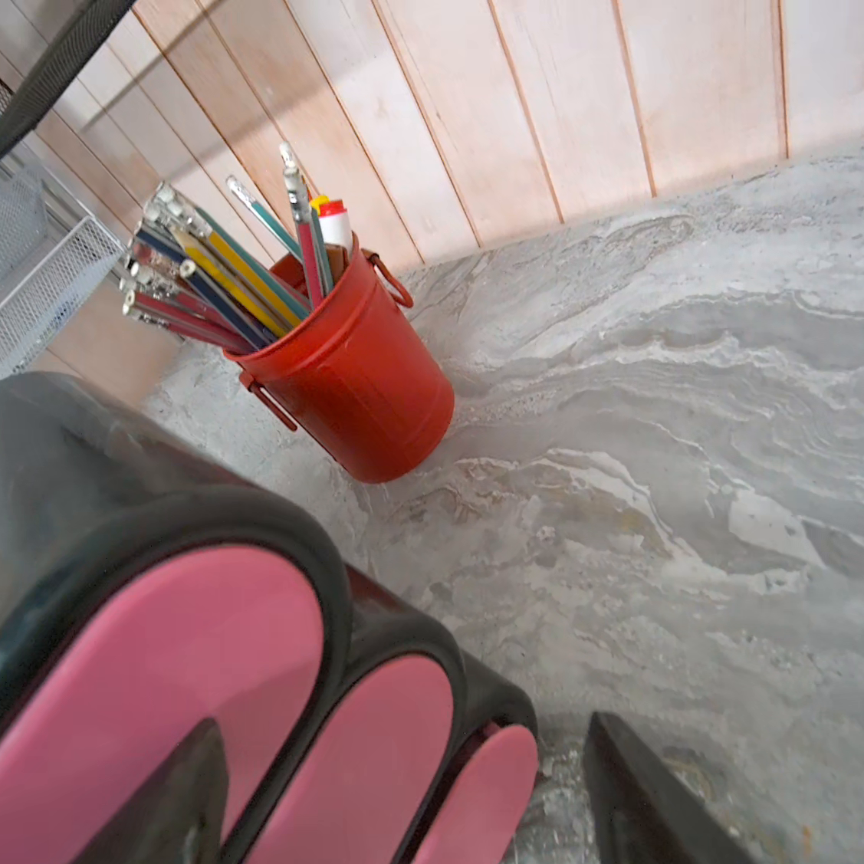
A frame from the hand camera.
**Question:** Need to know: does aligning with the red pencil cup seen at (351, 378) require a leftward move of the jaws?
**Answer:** yes

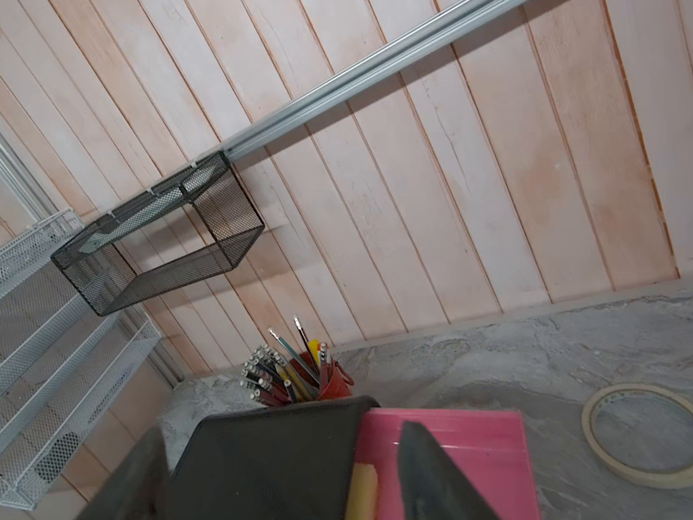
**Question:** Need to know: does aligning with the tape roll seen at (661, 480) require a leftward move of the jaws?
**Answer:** no

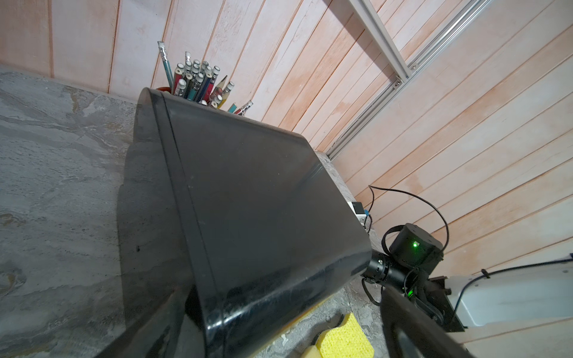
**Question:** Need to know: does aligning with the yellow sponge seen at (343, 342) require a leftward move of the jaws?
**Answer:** no

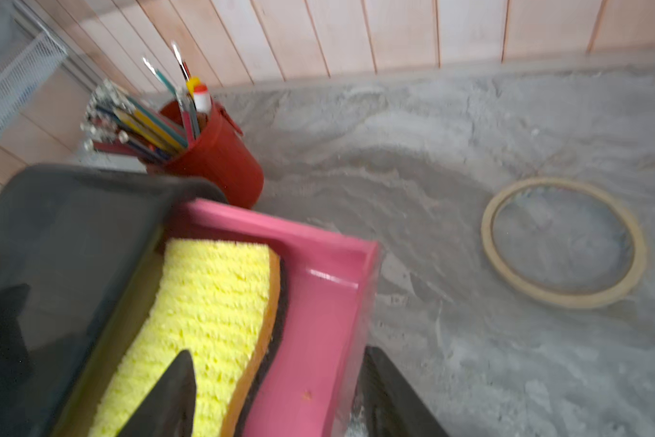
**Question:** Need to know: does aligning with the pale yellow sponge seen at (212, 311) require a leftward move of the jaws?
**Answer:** yes

